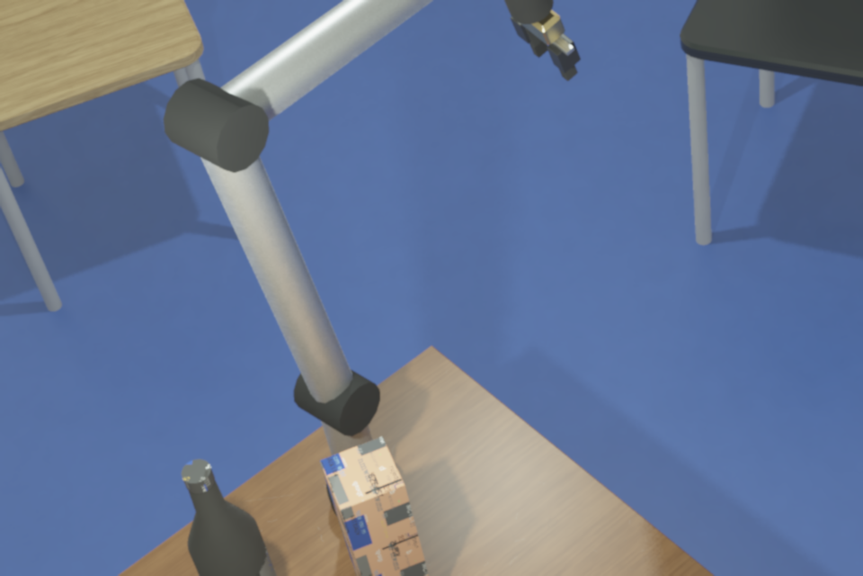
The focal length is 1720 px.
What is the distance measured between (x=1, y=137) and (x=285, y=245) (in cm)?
184.9

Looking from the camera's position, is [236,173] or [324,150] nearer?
[236,173]

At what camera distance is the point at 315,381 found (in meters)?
1.833

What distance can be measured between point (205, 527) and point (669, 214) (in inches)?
62.24

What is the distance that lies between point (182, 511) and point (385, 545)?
1088 mm

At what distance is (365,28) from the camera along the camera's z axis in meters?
1.635

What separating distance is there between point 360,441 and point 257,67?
514 mm

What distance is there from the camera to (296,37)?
5.289 ft

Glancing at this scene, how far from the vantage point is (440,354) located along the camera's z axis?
217.1 cm

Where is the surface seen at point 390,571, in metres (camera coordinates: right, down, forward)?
(-0.044, 0.303, 1.846)

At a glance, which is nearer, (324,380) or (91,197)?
(324,380)

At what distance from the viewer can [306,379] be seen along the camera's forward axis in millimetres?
1843

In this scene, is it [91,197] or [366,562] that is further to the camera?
[91,197]

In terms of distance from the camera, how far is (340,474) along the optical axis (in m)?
1.778

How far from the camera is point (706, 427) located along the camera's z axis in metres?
2.793

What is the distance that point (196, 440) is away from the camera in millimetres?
2935

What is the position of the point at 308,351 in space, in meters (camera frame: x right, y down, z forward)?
(-0.128, 0.066, 1.791)

